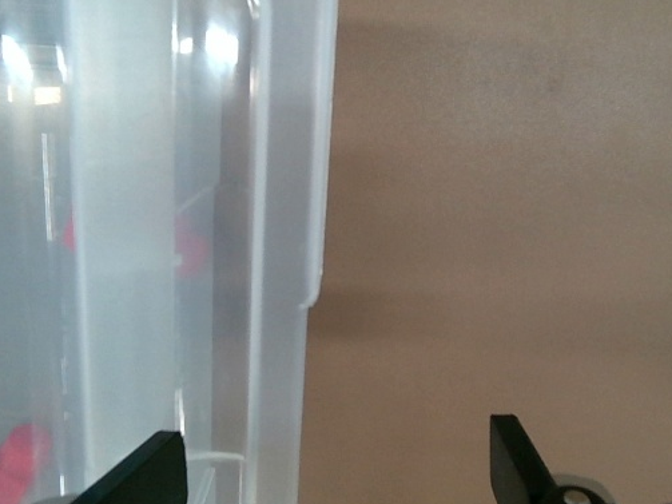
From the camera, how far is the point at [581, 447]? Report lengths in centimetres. Around 32.8 cm.
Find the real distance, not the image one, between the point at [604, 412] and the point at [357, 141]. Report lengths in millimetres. About 232 mm, straight-line.
